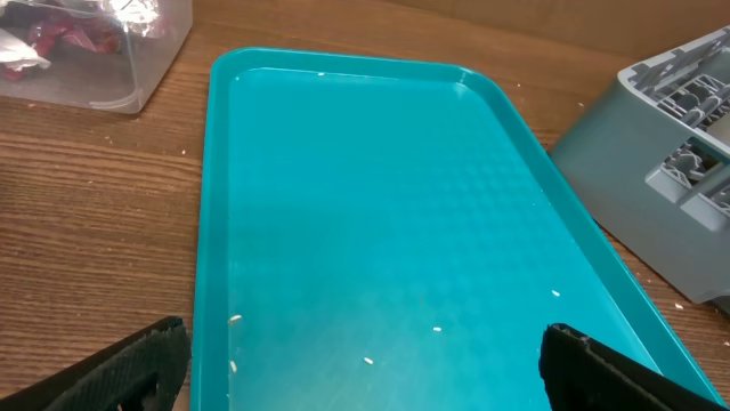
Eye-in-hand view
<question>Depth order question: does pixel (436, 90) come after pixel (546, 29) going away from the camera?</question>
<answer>no</answer>
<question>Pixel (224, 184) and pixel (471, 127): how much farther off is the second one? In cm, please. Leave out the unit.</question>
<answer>11.8</answer>
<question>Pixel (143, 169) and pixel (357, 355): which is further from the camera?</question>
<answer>pixel (143, 169)</answer>
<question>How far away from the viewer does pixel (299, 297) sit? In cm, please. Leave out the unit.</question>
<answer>22.3</answer>
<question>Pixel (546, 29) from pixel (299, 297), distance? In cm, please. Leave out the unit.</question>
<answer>59.1</answer>
